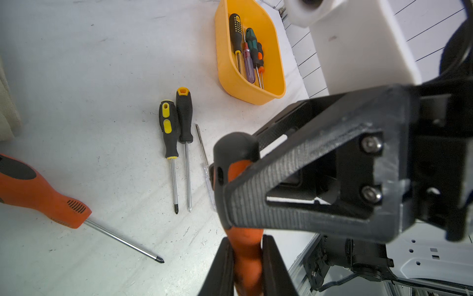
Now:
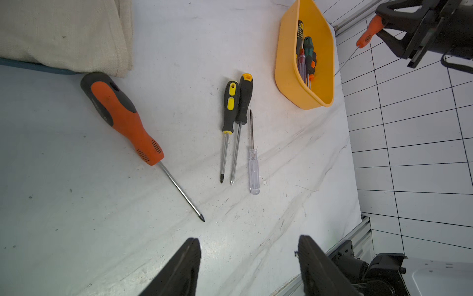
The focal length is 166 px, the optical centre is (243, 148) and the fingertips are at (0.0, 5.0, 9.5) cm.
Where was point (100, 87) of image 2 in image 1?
out of view
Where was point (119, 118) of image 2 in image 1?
[9, 191]
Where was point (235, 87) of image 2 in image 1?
[169, 107]
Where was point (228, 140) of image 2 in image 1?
[175, 165]
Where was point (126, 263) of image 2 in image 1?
out of view
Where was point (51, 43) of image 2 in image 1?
out of view
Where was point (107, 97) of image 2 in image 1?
out of view
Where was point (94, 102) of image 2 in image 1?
out of view
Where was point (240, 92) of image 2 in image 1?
[177, 110]
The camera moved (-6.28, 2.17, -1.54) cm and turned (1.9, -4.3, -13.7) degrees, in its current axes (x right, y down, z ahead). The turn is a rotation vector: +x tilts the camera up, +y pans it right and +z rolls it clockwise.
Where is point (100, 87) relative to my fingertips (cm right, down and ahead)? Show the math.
In image 1: out of view, so can't triangulate
Estimated depth ≈ 15.7 cm
Right of the camera ≈ -13.6 cm
Down from the camera ≈ -5.4 cm
Offset = (right, down, depth) − fingertips = (-13.6, -5.4, 15.7) − (0.0, 5.0, 9.5) = (-13.6, -10.4, 6.2) cm
Between the fingers? no
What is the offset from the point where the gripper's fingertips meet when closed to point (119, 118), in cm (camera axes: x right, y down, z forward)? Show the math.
In image 1: (9, 191)
Lens distortion: small
Without the rotation = (9, 191) rotated by (-1.9, 4.3, 13.7) degrees = (38, 142)
Shift in x = 38 − 119 = -81 px
Pixels from centre = 38 − 243 = -205 px
Depth = (focal length × move right − pixels from centre × move ahead) / shift = (166 × (-6.28) − (-205) × (-1.54)) / (-81) = (-1042.48 − 315.7) / (-81) = -1358.18 / (-81) = 16.8 cm
Right of the camera = (x − centre x) × depth / focal length = (119 − 243) × 16.8 / 166 = -12.5 cm
Down from the camera = (y − centre y) × depth / focal length = (118 − 148) × 16.8 / 166 = -3.0 cm
Offset = (right, down, depth) − fingertips = (-12.5, -3.0, 16.8) − (0.0, 5.0, 9.5) = (-12.5, -8.0, 7.3) cm
Between the fingers? no
